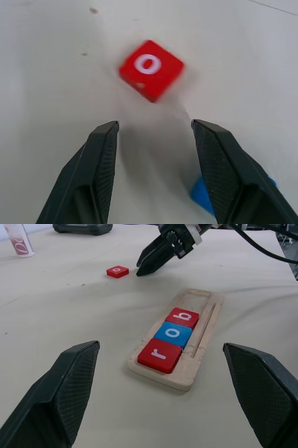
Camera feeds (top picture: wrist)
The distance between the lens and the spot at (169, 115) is 12.2 centimeters.
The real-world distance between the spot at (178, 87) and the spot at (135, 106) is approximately 3.3 centimeters.
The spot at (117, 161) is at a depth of 11.2 centimeters.
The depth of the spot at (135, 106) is 12.5 centimeters.
